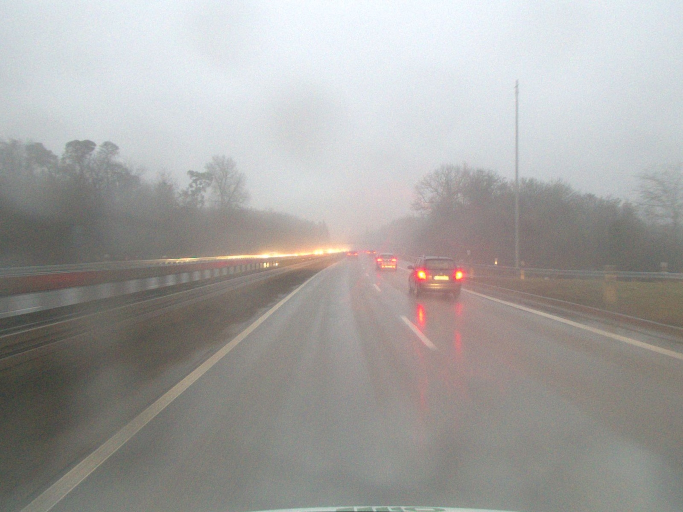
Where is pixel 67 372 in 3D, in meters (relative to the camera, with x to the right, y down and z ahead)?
(-3.36, 1.36, 8.52)

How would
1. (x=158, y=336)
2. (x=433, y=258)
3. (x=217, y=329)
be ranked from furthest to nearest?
(x=433, y=258)
(x=217, y=329)
(x=158, y=336)

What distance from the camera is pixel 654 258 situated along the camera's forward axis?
14173 mm

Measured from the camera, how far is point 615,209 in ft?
47.3

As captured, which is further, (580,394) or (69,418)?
(580,394)

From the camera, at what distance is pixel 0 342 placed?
7.06 m

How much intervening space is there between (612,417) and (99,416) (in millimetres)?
4861

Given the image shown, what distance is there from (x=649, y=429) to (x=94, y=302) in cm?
731

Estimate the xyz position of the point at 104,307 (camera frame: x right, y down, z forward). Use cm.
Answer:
(-357, 75, 1045)

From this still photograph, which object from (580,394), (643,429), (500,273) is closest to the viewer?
(643,429)

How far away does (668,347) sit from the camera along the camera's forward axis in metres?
11.8

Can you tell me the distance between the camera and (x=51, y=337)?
7.35 metres

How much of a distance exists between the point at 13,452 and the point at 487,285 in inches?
765

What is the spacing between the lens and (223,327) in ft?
46.6

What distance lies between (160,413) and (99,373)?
220 cm

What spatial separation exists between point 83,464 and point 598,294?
19.0 m

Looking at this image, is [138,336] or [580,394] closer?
[580,394]

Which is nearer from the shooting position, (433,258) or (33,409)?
(33,409)

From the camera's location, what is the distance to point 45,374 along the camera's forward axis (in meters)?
8.50

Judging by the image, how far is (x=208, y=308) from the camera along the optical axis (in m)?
17.8

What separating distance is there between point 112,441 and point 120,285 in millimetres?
5817

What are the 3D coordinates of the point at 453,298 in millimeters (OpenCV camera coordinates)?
(3815, 1364, 23377)

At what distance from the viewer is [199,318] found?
15300mm
